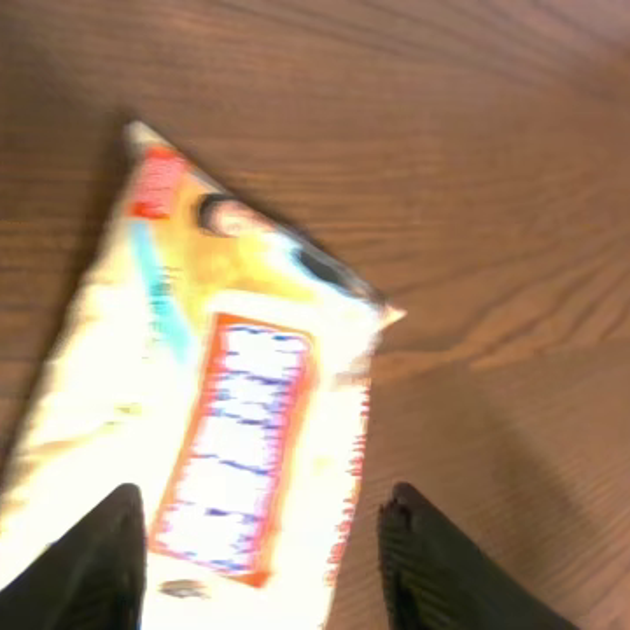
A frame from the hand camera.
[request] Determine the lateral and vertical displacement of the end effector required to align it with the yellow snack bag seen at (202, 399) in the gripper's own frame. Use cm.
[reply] Shift 1.8 cm left and 3.7 cm down.
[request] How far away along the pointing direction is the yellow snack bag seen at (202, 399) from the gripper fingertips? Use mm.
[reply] 89 mm from the fingertips.
